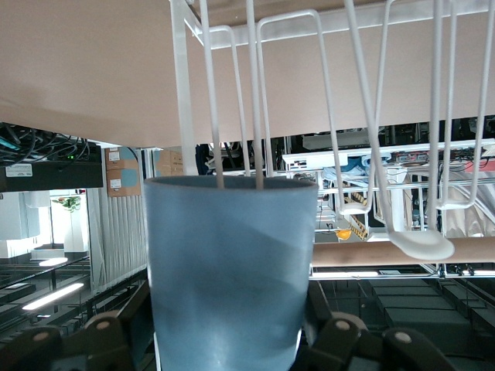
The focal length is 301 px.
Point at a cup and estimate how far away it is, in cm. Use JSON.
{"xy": [230, 267], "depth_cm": 10.8}
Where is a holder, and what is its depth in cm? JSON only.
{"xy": [325, 18], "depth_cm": 22.9}
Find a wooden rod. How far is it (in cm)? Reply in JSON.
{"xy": [371, 252], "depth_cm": 16.3}
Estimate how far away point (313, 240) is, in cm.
12.5
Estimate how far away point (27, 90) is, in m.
0.353
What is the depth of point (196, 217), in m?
0.104
